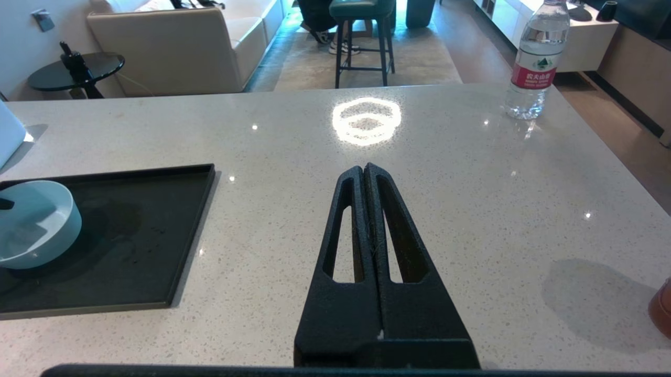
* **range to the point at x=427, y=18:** 305 cm
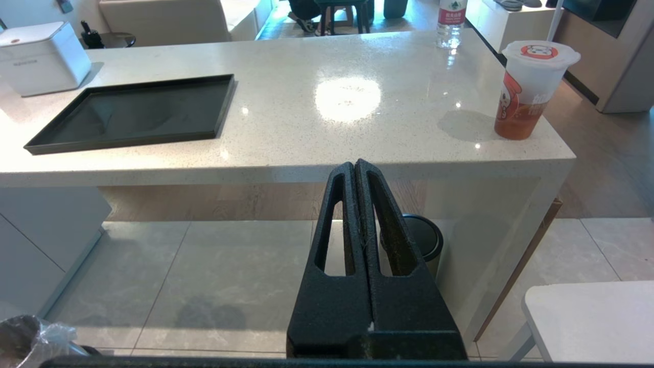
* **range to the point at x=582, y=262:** 128 cm
